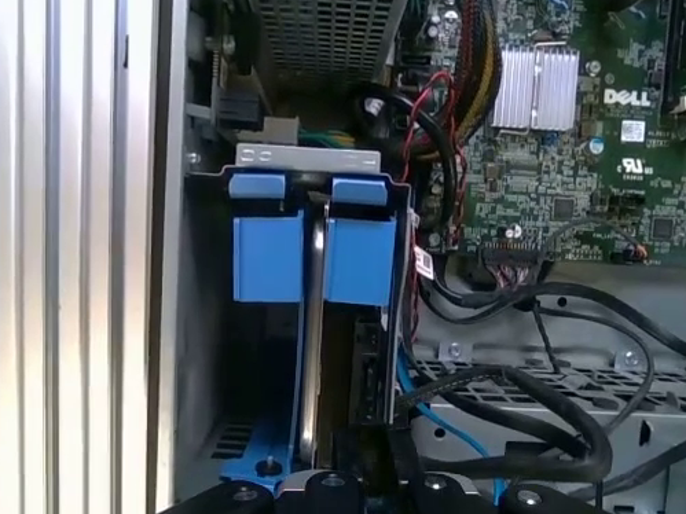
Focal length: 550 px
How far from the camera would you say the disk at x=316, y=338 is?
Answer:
~7.0 in
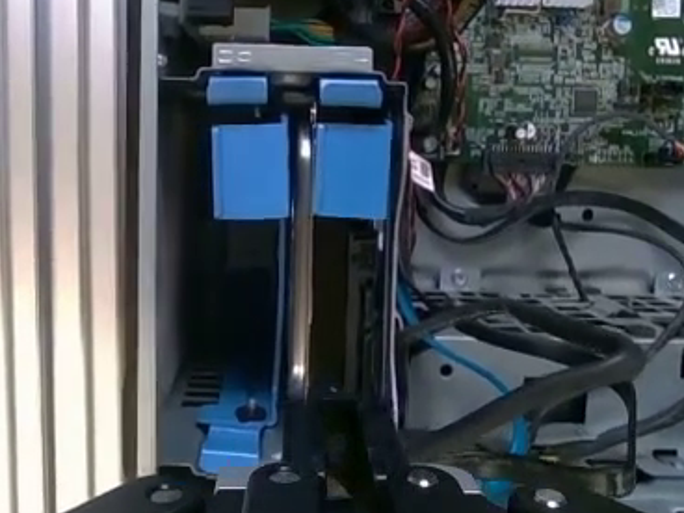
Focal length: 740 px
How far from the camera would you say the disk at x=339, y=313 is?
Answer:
~8.6 in
